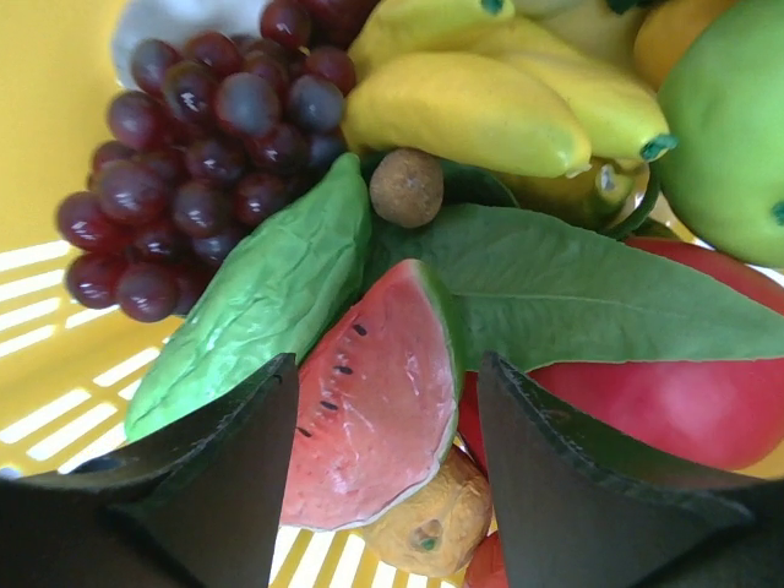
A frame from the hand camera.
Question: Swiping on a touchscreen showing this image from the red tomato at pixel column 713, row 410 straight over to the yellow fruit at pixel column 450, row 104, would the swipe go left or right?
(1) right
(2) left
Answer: 2

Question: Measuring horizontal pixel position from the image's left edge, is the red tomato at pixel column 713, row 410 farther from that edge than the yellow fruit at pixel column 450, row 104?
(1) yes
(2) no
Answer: 1

